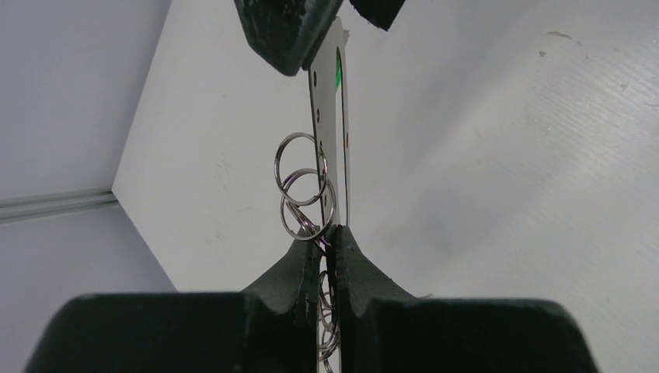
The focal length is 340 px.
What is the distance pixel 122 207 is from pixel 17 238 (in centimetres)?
18.1

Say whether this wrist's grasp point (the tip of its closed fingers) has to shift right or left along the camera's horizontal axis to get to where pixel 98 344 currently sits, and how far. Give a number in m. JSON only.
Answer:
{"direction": "left", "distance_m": 0.020}

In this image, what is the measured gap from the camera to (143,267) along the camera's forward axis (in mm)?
624

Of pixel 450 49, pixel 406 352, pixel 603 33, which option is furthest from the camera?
pixel 450 49

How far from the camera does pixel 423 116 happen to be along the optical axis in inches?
12.80

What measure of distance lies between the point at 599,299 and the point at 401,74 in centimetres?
25.8

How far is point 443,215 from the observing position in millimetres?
330

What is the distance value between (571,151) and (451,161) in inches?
3.71

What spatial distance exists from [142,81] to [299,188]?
15.44 inches

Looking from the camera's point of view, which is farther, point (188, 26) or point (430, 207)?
point (188, 26)

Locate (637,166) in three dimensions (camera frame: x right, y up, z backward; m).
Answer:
(0.221, 0.016, -0.243)

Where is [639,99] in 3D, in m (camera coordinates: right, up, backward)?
(0.217, 0.064, -0.236)

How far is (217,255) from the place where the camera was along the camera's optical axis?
54.9cm

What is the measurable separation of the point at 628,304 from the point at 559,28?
0.219 meters

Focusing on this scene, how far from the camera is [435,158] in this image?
32.5 centimetres

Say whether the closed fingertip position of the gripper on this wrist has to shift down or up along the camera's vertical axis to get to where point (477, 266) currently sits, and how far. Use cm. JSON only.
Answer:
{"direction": "down", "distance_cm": 5.4}

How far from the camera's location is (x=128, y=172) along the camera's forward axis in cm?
67.9

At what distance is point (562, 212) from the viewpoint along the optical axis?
0.273 metres

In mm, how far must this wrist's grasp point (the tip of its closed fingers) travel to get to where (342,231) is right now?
22

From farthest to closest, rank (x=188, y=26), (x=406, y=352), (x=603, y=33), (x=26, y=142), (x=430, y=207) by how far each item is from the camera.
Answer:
(x=26, y=142) > (x=188, y=26) > (x=430, y=207) > (x=603, y=33) > (x=406, y=352)

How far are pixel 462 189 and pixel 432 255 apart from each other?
7.5cm

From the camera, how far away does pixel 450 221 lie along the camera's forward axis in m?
0.326

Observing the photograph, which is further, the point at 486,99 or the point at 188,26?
the point at 188,26

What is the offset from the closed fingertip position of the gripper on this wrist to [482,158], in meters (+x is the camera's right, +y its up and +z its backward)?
(0.135, 0.046, -0.152)

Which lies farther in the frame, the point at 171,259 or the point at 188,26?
the point at 171,259

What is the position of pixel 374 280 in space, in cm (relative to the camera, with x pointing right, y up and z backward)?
(1.0, -2.3, -8.4)

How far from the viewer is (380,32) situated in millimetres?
337
